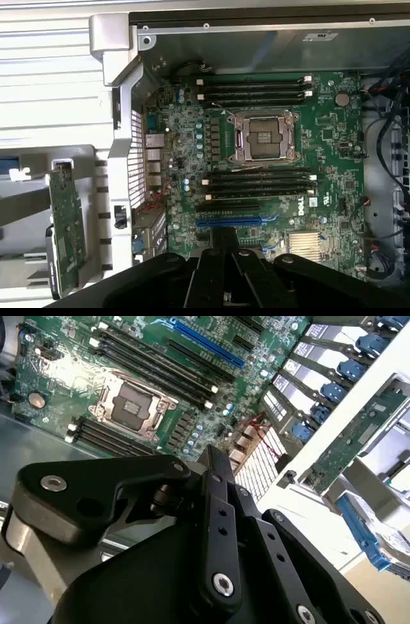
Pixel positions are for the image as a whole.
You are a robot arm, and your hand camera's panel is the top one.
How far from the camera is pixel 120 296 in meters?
0.085

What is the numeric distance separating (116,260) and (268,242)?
0.745 feet

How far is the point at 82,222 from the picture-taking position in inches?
14.26

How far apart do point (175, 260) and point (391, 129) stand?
0.389 m

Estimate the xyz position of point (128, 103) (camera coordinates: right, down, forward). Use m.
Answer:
(-0.068, -0.046, 0.221)

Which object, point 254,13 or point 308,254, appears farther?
point 308,254

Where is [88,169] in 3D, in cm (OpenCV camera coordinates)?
(-17.2, 1.9, 37.2)

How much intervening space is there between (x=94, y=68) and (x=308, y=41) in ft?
0.971

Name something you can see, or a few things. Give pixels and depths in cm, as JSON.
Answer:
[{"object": "green card", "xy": [66, 232], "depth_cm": 31.8}, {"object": "bare processor socket", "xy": [265, 135], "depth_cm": 35.5}]

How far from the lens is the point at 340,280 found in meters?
0.092

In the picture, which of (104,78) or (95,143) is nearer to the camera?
(104,78)

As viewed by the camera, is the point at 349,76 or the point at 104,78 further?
the point at 349,76

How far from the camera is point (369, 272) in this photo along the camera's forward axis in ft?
1.194

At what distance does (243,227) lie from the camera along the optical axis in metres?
0.360

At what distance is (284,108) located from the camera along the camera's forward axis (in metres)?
0.354

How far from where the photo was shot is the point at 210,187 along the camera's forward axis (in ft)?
1.143

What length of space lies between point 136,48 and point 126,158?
0.297 feet

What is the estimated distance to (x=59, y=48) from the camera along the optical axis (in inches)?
14.72
